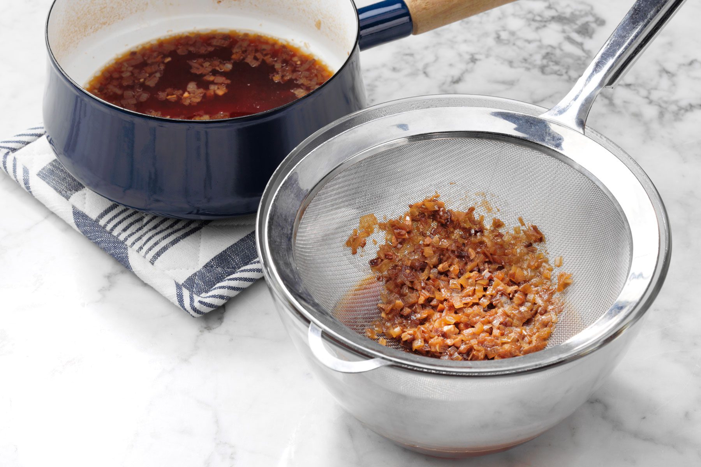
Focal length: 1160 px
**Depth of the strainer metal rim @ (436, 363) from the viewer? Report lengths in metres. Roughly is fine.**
0.47m

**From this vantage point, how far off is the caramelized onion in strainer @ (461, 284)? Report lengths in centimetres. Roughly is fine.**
57cm

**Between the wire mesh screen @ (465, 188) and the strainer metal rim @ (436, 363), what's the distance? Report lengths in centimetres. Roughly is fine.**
17cm

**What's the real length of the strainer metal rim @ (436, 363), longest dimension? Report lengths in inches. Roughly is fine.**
7in

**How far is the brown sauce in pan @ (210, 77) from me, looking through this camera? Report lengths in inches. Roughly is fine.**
26in

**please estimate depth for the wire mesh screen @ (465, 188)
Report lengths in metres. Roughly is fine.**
0.61m

